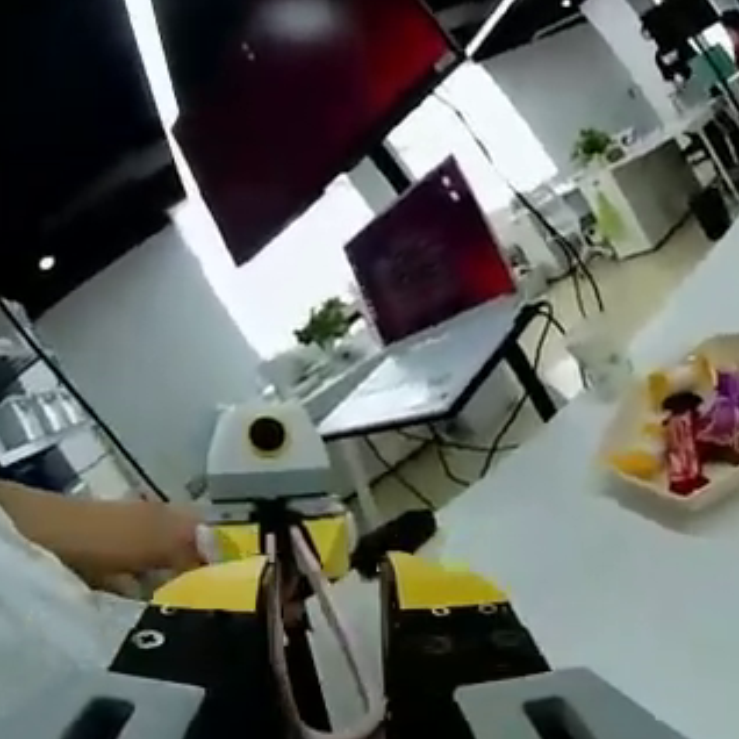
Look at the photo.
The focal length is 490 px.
Q1. how wide the dark monitor located at x=426, y=259 is? (in inches) Return JSON.
A1. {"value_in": 8.5}

